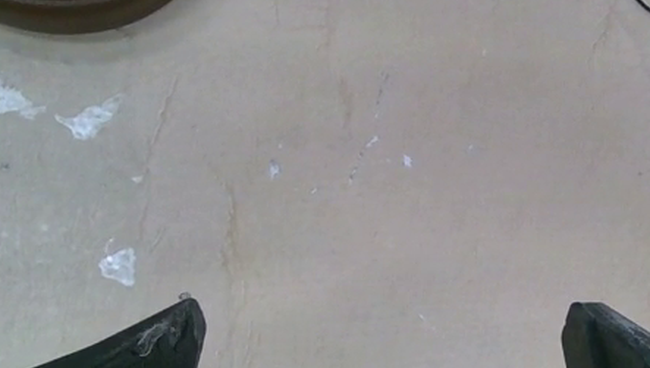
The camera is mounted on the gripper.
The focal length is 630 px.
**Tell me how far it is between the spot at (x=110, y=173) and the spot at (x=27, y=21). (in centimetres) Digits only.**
7.4

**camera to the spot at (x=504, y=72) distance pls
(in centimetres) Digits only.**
36.0

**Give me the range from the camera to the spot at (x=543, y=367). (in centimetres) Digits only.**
34.1

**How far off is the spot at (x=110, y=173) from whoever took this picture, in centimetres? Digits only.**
31.6

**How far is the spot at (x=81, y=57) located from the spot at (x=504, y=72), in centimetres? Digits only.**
22.1

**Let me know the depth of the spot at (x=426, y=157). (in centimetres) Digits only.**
34.5

